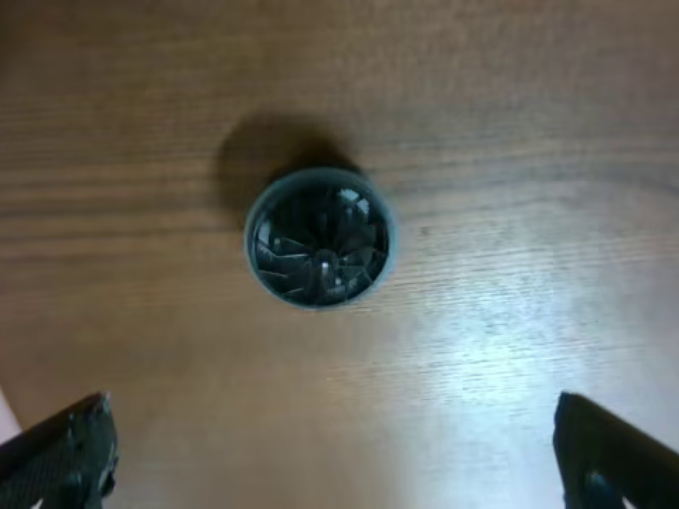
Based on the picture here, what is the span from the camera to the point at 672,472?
0.066 m

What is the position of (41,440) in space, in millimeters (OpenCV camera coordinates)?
(-48, 30, 71)

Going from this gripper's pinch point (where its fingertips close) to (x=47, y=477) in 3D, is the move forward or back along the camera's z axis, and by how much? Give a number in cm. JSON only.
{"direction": "back", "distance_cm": 2.2}

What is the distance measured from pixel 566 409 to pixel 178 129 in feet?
0.464

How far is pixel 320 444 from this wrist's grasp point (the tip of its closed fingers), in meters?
0.142

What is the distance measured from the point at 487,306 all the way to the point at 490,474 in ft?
0.342

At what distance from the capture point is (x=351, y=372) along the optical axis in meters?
0.207

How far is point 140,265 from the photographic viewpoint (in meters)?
0.177

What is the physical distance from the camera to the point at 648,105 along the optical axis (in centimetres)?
17.0

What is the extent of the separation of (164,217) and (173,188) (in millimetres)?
12

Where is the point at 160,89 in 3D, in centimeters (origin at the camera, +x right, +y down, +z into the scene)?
(-6.0, -5.6, 15.2)

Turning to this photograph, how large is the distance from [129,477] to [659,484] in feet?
0.750

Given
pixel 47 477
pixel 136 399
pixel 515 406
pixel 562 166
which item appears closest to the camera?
pixel 47 477

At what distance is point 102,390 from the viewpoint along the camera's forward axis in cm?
20.0

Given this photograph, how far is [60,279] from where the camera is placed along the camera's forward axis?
17.6 cm

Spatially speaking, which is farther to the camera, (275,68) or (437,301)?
(437,301)

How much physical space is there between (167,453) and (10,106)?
6.44 inches

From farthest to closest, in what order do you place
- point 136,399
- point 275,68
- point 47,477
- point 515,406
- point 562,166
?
point 515,406, point 136,399, point 562,166, point 275,68, point 47,477

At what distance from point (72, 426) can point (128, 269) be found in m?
0.108

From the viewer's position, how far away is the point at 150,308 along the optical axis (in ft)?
0.608

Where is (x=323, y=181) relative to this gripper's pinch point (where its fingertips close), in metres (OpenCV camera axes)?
(-0.002, -0.058, 0.052)

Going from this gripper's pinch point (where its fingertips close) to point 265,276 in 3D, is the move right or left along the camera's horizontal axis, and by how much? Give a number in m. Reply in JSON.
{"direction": "left", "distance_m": 0.022}

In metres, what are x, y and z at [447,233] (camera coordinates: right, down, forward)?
(0.043, -0.008, 0.184)

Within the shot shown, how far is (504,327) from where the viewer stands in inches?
8.06

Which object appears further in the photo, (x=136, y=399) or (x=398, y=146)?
(x=136, y=399)

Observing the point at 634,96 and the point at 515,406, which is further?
the point at 515,406

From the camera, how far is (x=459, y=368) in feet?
0.695
